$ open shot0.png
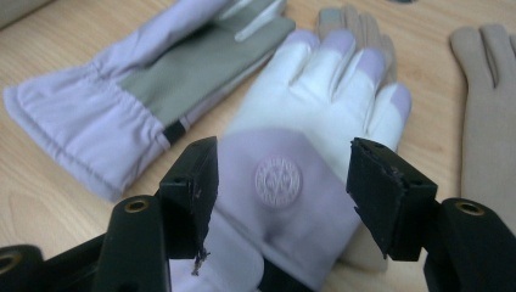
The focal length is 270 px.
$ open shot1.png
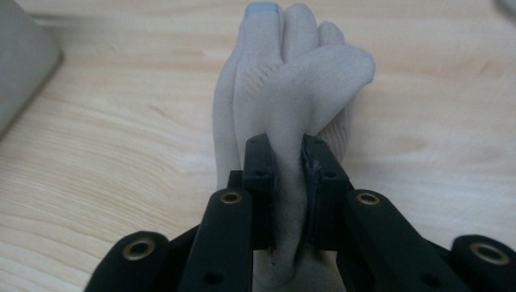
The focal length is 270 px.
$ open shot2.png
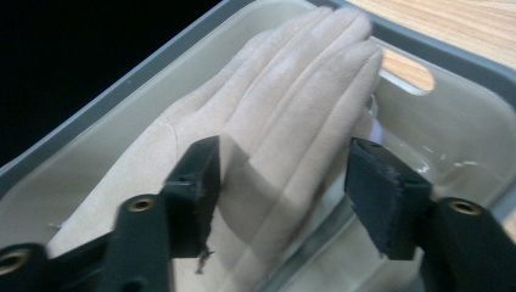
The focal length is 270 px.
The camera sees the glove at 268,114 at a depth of 112 millimetres.
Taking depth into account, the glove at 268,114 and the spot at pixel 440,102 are 102 millimetres apart.
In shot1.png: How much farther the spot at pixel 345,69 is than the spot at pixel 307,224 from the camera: 23 millimetres.
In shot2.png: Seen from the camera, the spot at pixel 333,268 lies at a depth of 171 millimetres.
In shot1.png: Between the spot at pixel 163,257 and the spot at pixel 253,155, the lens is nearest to the spot at pixel 163,257.
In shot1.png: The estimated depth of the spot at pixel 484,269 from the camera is 51 millimetres.
